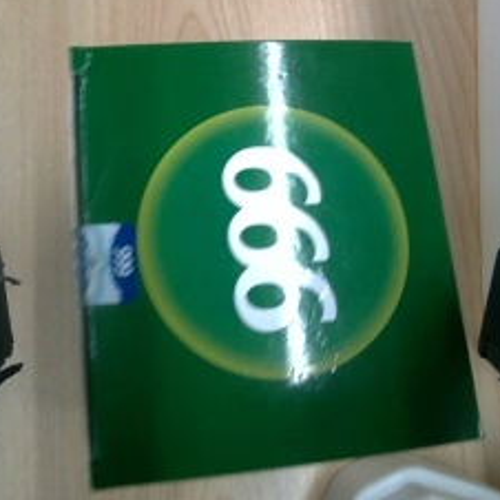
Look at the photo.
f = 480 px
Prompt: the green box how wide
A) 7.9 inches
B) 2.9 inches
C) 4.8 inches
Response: B) 2.9 inches

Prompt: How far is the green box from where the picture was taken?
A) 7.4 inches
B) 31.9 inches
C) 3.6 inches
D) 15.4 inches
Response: C) 3.6 inches

